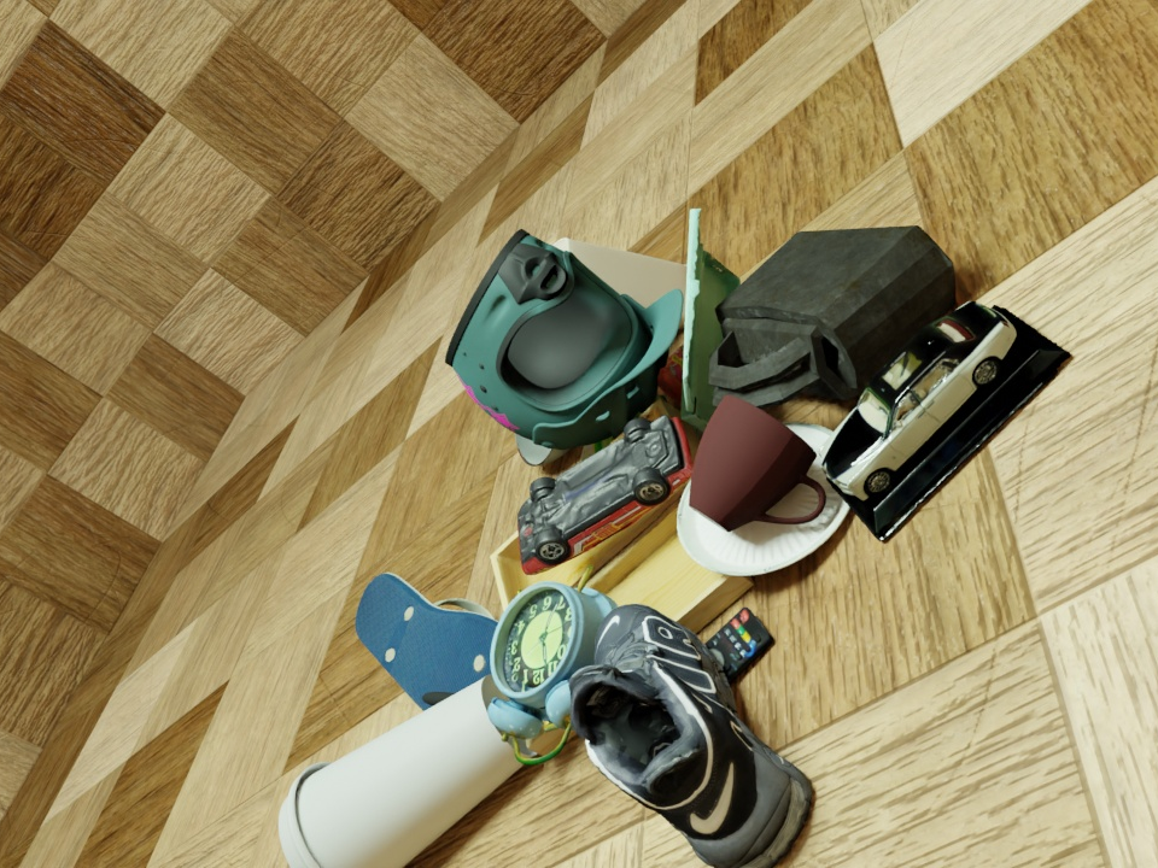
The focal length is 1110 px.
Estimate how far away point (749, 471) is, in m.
0.82
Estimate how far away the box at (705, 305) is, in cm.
105.3
